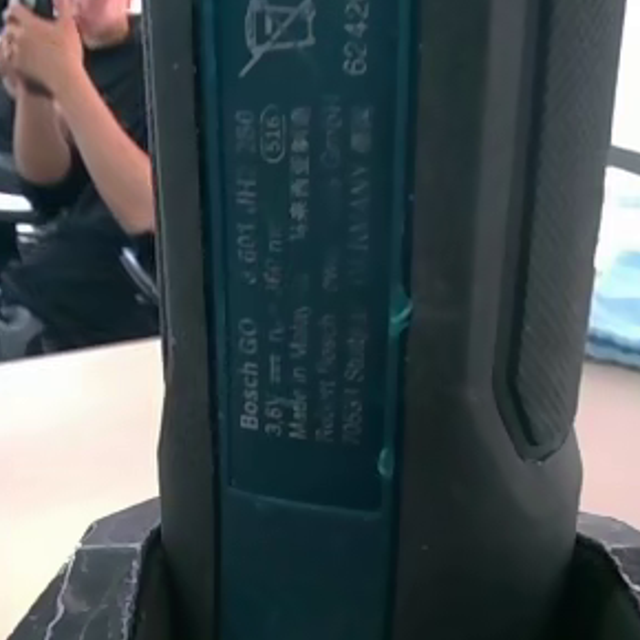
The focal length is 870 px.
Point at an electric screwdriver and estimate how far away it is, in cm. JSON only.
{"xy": [385, 84], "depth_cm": 5.7}
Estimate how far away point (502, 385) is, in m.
0.063
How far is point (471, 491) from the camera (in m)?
0.065
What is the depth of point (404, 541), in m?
0.066
